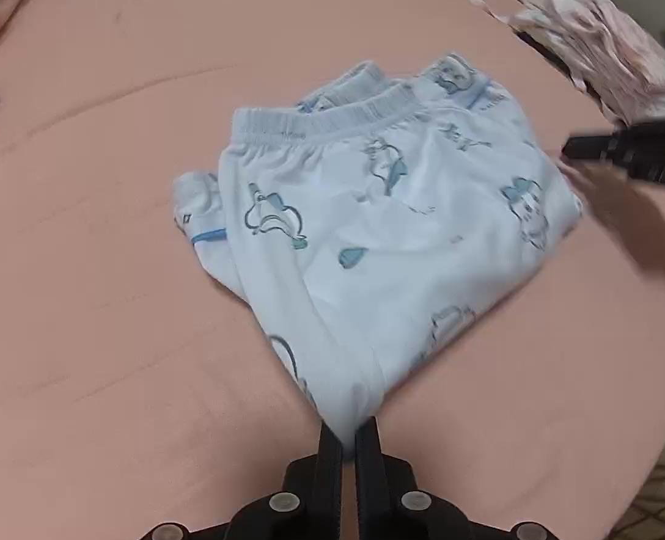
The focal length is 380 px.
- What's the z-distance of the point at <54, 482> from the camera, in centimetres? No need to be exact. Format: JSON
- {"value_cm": 13}
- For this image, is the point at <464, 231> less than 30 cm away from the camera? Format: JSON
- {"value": true}
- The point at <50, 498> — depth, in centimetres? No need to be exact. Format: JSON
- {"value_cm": 12}
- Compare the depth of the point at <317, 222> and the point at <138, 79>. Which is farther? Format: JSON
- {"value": "point at <138, 79>"}
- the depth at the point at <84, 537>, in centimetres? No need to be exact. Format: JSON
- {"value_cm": 12}
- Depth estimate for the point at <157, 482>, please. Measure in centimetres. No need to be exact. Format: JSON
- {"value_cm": 14}
